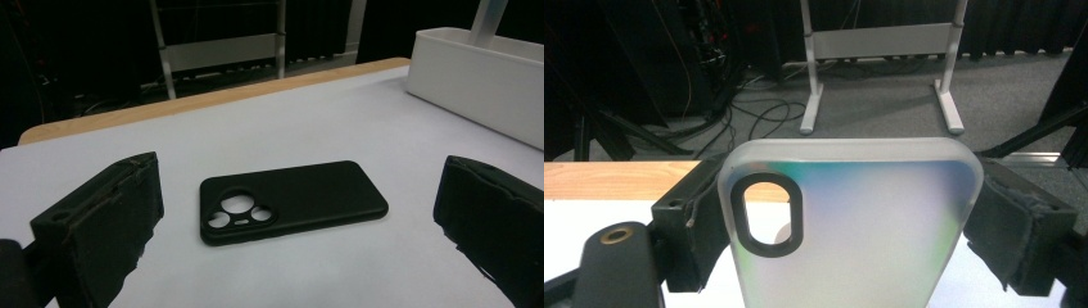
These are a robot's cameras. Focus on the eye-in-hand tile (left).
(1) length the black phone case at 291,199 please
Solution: Best guess, 16.1 centimeters.
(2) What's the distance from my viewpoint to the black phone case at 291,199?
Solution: The camera is 24.8 centimeters from the black phone case at 291,199.
